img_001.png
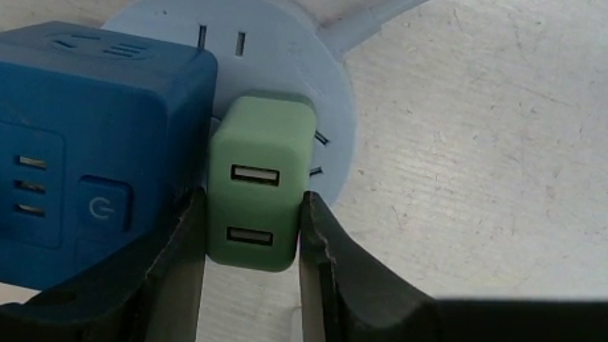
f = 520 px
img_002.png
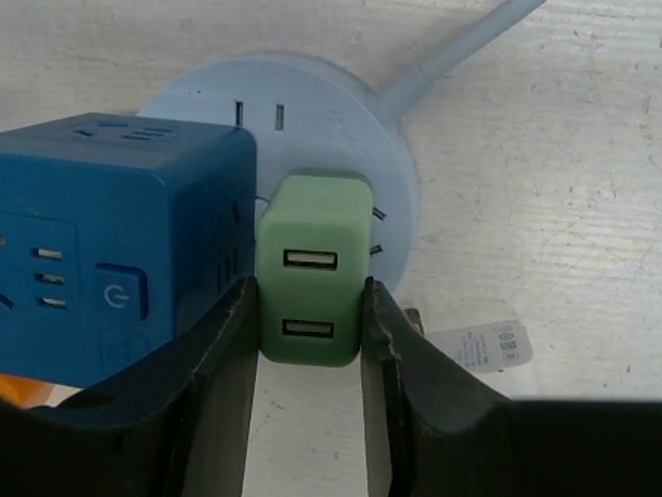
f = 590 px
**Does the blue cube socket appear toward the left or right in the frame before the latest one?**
left

